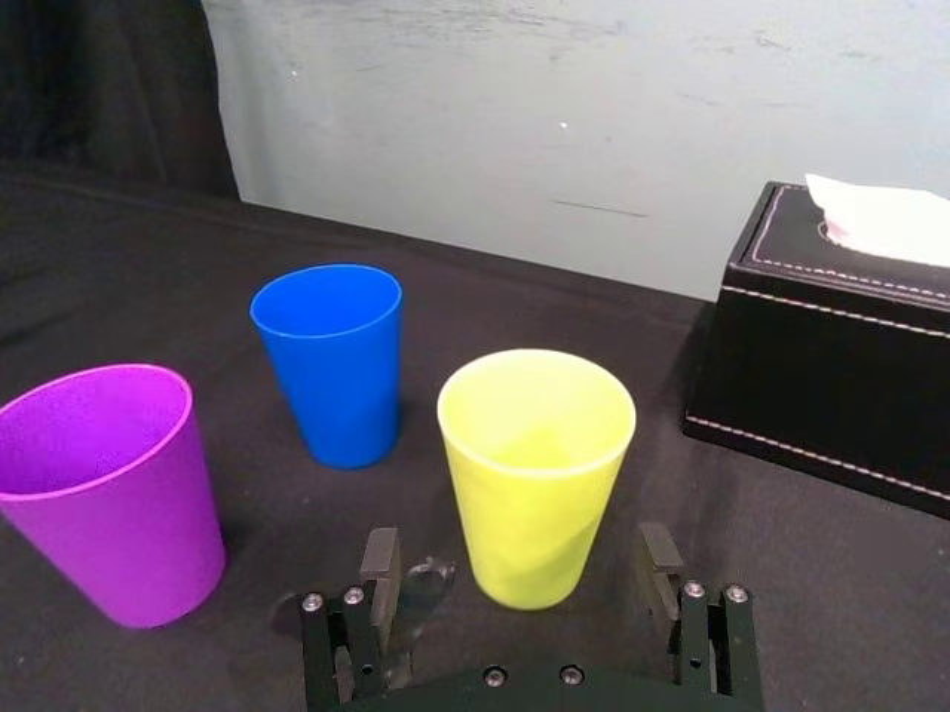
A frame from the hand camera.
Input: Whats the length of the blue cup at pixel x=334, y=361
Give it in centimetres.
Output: 9.4 centimetres
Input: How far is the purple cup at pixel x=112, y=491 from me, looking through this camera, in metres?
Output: 0.165 metres
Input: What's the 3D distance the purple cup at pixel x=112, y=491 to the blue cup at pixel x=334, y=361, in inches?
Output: 3.6 inches
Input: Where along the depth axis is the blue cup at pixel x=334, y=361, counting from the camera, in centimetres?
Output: 23.2 centimetres
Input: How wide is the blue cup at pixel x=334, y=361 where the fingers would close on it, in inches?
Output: 2.1 inches
